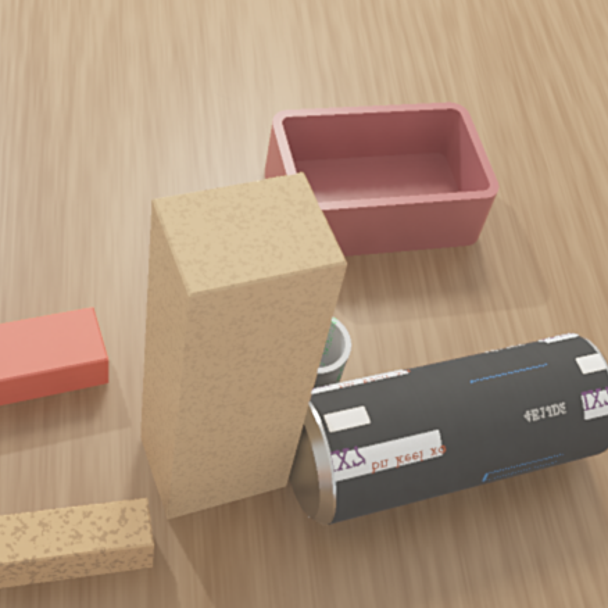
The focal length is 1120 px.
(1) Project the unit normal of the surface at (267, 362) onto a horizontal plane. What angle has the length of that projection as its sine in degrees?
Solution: 90
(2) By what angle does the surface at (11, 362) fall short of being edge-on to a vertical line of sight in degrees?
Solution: 90
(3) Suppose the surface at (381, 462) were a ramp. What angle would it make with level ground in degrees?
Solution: 42
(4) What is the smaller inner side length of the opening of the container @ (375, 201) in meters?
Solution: 0.055
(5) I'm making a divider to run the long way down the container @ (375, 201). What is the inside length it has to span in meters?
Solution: 0.092
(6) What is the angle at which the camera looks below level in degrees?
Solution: 53
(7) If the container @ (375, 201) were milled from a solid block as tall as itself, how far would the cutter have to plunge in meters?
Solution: 0.032
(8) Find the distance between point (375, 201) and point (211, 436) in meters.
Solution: 0.160
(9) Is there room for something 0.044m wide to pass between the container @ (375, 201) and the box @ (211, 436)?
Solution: yep
